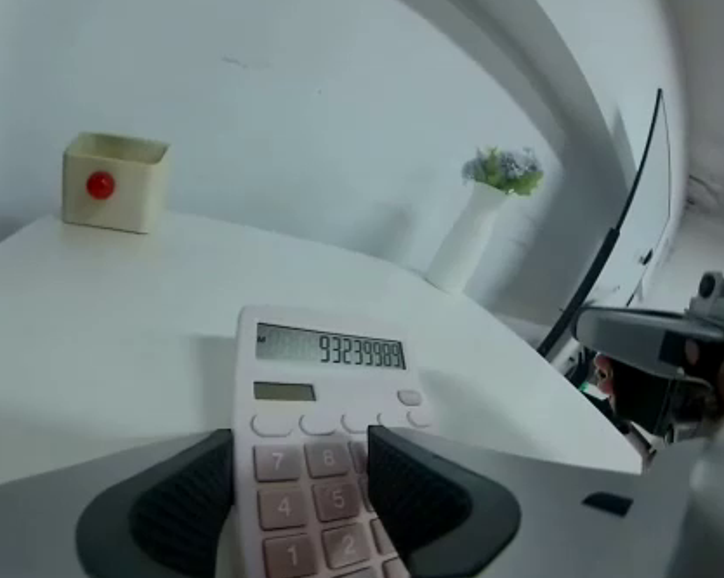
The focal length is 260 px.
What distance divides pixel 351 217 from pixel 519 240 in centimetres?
73.5

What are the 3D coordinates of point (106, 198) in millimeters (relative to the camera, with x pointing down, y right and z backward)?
(-104, -271, -192)

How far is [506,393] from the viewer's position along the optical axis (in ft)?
0.994

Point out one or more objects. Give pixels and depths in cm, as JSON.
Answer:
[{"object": "calculator", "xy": [304, 504], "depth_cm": 8.8}]

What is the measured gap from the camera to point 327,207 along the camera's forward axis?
0.584 meters

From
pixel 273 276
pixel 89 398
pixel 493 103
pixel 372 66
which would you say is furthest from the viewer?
pixel 493 103

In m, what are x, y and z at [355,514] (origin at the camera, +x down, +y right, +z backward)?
(0.094, 0.002, -0.090)

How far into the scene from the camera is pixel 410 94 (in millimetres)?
536

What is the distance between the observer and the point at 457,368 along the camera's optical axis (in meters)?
0.303

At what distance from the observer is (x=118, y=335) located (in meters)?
0.127

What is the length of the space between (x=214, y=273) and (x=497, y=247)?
3.150 ft

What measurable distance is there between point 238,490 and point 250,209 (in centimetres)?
53.1

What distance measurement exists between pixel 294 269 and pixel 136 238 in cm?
20.8

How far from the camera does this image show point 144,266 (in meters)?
0.200

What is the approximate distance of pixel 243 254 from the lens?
32.2cm

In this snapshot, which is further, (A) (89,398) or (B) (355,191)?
(B) (355,191)

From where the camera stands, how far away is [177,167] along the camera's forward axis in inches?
15.64

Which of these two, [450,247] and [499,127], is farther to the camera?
[499,127]
